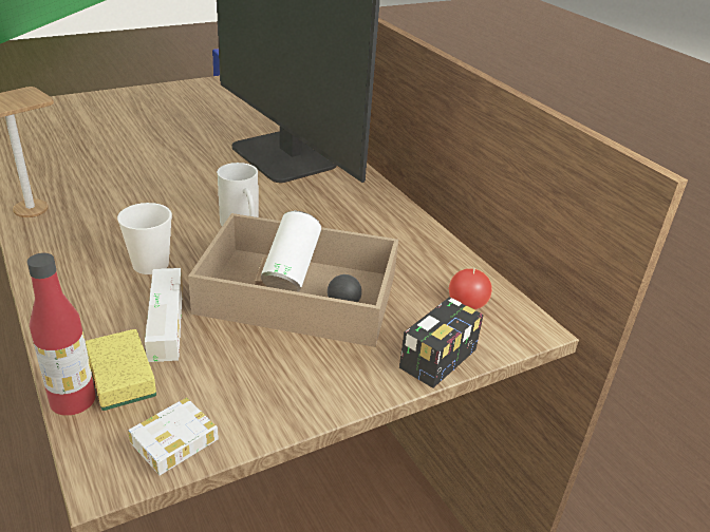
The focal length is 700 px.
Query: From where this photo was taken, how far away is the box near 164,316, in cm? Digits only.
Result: 104.4
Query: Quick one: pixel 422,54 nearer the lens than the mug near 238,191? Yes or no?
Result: no
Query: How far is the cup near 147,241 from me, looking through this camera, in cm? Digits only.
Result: 114.8
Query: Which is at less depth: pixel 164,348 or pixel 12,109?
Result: pixel 164,348
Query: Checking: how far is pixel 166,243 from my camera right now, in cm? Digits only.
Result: 118.0
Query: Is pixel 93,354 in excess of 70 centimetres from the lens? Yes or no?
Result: yes
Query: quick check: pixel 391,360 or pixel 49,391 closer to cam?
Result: pixel 49,391
